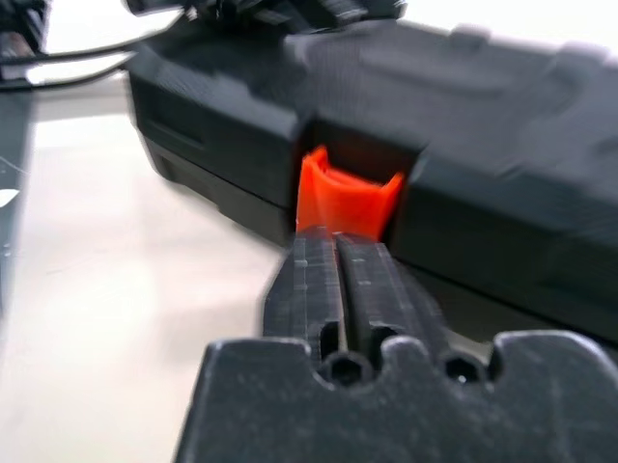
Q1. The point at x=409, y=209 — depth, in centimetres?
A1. 9.1 cm.

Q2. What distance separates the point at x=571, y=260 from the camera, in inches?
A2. 3.5 in.

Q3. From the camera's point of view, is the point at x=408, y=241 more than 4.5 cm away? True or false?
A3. True.

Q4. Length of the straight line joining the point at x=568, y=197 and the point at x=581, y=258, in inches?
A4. 0.6 in.

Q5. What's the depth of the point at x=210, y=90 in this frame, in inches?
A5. 5.2 in.

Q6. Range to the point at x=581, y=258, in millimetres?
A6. 89 mm.

